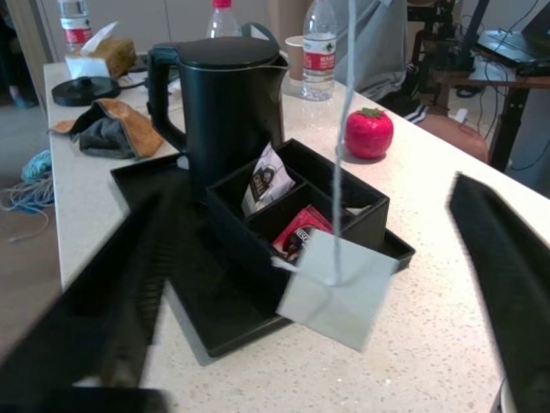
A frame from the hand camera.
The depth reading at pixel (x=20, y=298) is 1.57 meters.
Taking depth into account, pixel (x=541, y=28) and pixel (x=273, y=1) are 1.37 meters apart.
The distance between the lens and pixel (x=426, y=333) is 0.39 meters.
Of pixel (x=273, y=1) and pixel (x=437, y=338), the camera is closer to pixel (x=437, y=338).
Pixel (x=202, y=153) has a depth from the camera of 0.52 meters.
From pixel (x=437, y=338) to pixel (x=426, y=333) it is 0.01 meters.
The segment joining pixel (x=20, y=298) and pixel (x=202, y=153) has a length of 1.40 meters.
